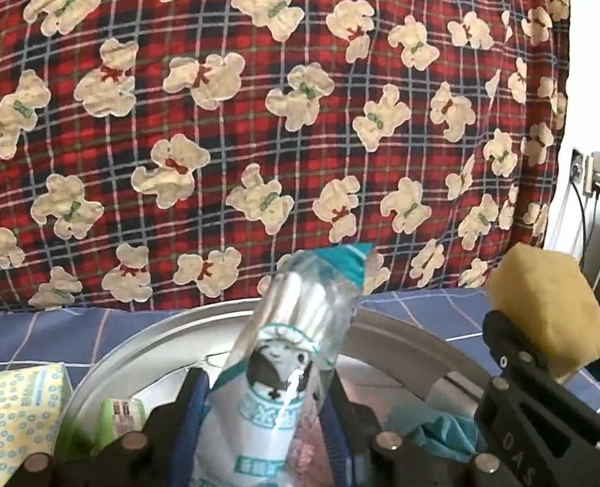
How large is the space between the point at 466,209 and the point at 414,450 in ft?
1.468

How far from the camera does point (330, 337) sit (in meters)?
0.095

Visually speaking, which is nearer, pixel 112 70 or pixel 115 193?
pixel 112 70

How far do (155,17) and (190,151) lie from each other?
0.457 ft

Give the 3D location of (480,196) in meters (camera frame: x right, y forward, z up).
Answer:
(0.270, 0.449, 0.078)

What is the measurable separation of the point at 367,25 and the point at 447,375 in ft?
1.151

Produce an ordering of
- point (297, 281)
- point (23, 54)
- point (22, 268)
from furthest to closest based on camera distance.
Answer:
point (22, 268) → point (23, 54) → point (297, 281)

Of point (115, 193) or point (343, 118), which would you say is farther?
point (343, 118)

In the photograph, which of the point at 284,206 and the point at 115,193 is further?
the point at 284,206

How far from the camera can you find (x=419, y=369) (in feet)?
0.803

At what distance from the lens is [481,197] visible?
1.480 ft

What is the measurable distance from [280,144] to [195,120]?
9.0 cm

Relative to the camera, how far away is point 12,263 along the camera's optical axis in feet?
0.854

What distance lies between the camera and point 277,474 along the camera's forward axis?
0.073 metres

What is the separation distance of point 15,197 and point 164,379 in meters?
0.235

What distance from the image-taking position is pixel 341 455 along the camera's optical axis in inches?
2.85

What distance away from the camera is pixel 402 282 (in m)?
0.459

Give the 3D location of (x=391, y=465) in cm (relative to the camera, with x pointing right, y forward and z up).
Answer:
(2.3, 6.4, -5.0)

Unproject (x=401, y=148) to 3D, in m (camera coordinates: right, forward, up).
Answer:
(0.123, 0.386, 0.118)

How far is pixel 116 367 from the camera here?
17.4cm

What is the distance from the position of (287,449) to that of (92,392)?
136mm

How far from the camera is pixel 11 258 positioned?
0.258 m

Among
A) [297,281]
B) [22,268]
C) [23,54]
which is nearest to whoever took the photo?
[297,281]
